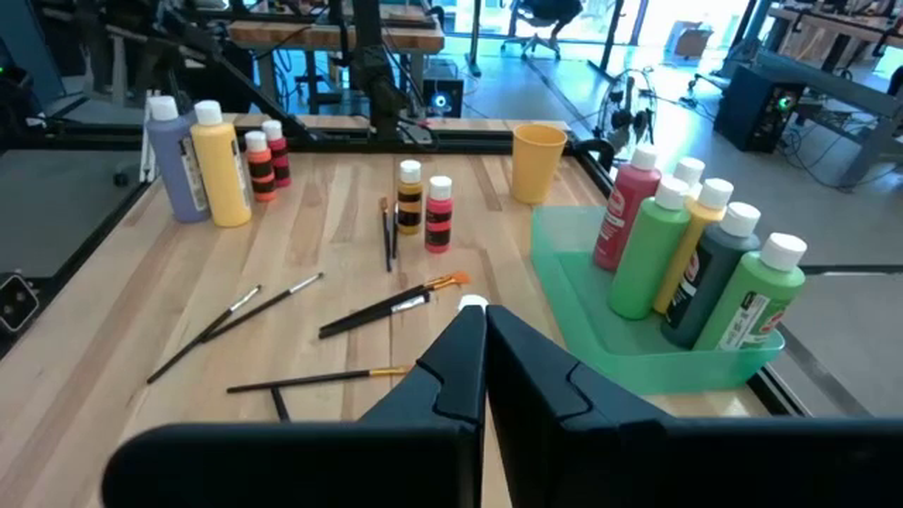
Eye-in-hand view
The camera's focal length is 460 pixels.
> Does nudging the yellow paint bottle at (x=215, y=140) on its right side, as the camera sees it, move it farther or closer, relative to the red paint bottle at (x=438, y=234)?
Farther.
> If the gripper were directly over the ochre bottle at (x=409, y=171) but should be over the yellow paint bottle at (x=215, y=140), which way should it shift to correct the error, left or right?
Left.
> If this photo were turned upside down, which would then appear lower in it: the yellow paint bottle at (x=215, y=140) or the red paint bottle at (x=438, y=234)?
The yellow paint bottle.
